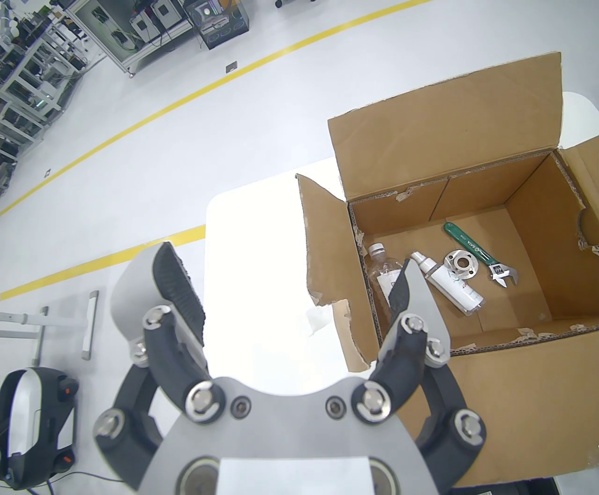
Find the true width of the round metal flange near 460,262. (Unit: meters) 0.056 m
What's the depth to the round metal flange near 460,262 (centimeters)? 41.2 cm
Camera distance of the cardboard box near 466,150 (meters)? 0.300 m
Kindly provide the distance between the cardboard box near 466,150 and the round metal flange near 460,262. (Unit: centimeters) 21.0 cm
